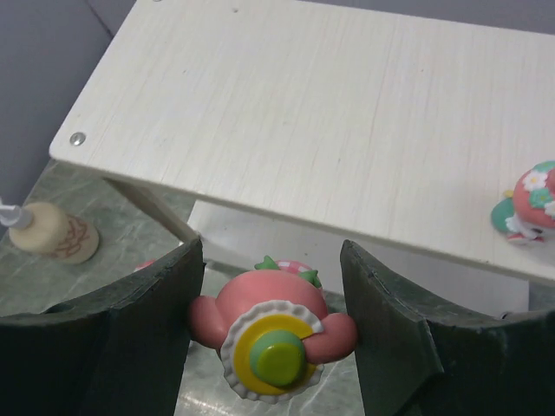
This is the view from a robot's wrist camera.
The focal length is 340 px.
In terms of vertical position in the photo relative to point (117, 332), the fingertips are further up.
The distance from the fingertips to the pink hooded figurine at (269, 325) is 5 cm.
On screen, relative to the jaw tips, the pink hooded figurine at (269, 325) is lower.
